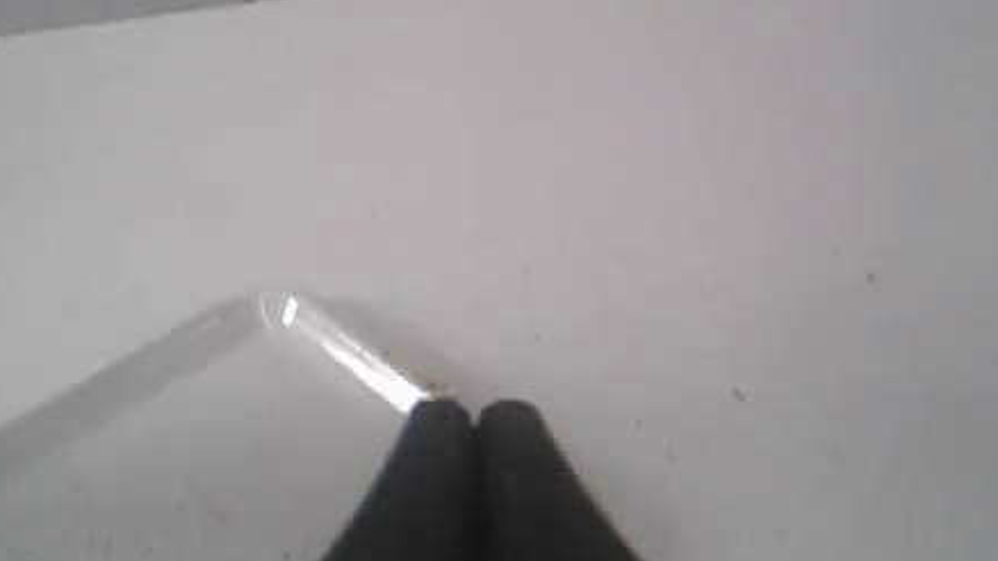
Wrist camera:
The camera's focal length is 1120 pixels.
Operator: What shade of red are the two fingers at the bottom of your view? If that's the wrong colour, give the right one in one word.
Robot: Black
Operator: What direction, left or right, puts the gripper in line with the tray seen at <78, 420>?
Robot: left
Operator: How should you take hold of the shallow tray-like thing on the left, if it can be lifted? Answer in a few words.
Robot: Grip its rim gently, keeping it level.
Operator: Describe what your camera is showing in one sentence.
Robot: My two gripper fingers reach in from the bottom over a pale, speckled surface, next to the corner of a shallow, tray-like shape with a shiny edge.
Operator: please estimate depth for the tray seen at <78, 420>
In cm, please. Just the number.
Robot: 40.3
